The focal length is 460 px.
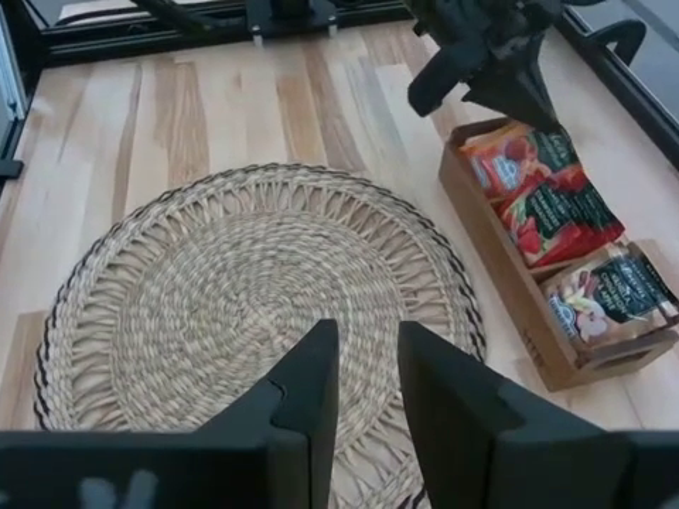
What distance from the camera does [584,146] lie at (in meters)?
0.519

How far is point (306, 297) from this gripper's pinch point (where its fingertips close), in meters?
0.298

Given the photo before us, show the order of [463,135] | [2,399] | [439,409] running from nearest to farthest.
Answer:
[439,409] → [2,399] → [463,135]

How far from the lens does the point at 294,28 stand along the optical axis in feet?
2.100

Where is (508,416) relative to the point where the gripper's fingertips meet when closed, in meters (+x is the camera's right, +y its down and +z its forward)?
(0.016, 0.003, -0.046)

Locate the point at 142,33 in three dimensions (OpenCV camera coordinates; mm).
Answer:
(-282, -316, 647)

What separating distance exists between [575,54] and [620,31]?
54mm

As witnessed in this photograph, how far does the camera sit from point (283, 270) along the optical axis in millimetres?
421

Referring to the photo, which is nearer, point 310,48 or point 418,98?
point 418,98

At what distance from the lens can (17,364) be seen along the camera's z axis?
1.221ft

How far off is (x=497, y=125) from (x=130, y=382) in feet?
1.306

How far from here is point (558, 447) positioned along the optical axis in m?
0.046

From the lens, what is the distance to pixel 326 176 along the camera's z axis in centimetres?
49.1

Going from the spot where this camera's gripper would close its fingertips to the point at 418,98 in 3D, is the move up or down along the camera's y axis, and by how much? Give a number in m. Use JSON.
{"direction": "up", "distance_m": 0.141}

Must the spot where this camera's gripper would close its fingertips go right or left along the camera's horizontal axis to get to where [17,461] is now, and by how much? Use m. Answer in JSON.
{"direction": "left", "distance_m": 0.033}

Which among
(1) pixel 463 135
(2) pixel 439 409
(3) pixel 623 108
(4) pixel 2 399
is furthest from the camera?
(3) pixel 623 108

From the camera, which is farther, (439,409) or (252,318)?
(252,318)

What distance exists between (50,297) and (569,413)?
1.491 ft

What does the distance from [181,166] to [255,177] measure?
0.286 ft

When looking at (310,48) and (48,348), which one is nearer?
(48,348)

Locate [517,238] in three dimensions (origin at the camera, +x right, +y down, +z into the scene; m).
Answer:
(0.146, -0.013, 0.383)

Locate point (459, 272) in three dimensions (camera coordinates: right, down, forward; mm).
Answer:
(108, 16, 420)

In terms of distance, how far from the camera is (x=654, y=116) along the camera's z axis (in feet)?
1.695

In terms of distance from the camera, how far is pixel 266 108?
0.565 metres

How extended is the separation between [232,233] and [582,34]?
51.6 centimetres

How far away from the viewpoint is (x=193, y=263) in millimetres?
428

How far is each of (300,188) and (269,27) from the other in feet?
0.969
